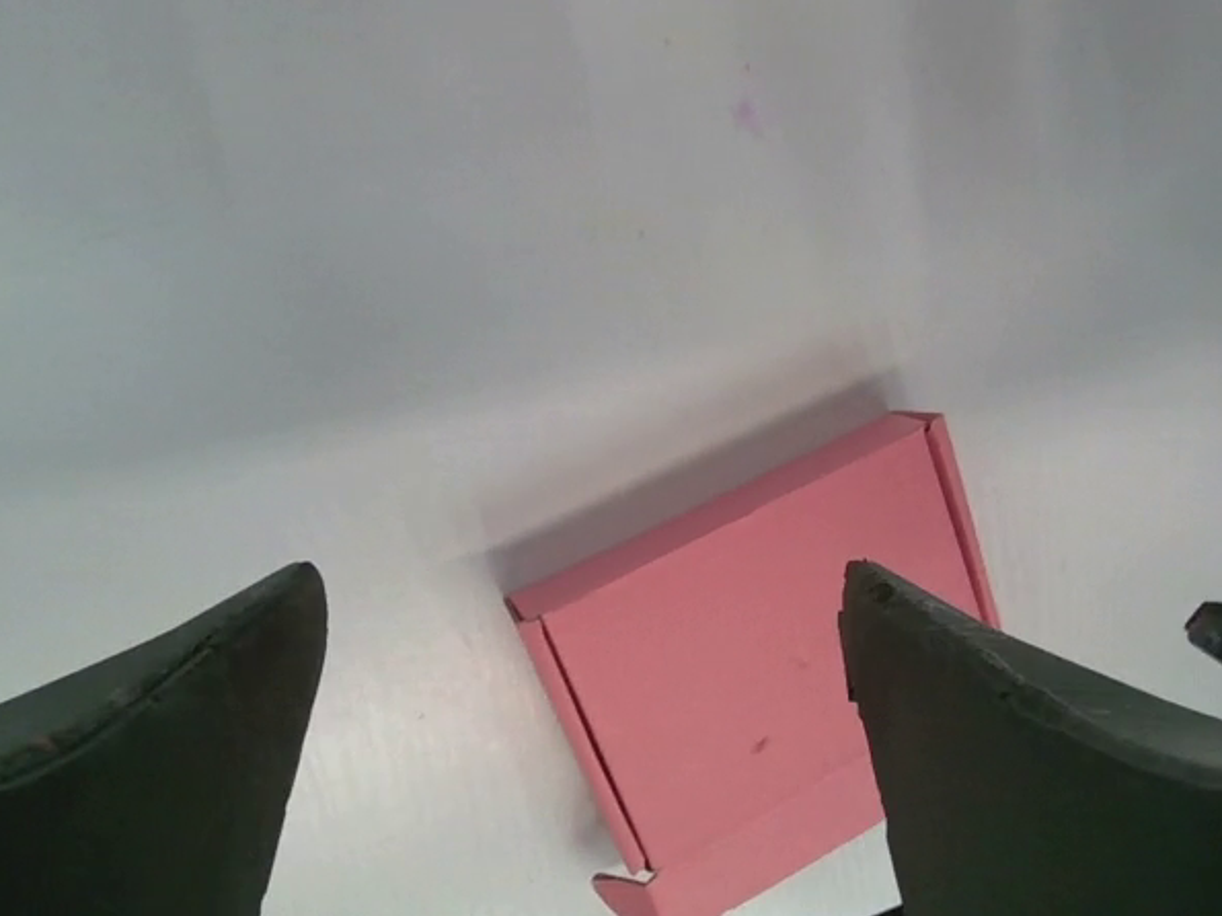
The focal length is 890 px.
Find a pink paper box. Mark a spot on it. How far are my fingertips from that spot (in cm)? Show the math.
Where the fingertips would meet: pixel (580, 582), depth: about 14.9 cm
Pink paper box: pixel (678, 631), depth: about 22.9 cm
Forward = object depth - fingertip depth = 22.9 - 14.9 = 8.0 cm
Right of the fingertips: about 2.5 cm
Down from the fingertips: about 2.2 cm
Straight-line distance = sqrt(forward^2 + right^2 + down^2) = sqrt(8.0^2 + 2.5^2 + 2.2^2) = 8.7 cm
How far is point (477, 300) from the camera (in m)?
0.226
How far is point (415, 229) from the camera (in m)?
0.219
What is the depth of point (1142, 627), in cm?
30.5
